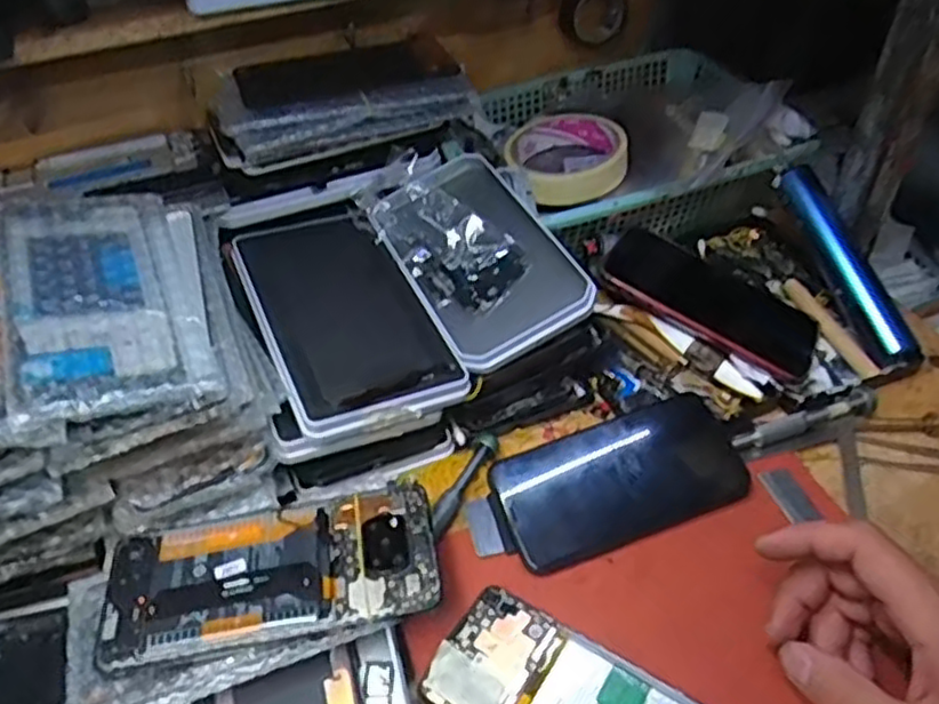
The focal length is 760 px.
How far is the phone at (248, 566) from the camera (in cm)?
38.2
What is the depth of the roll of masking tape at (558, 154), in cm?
59.5
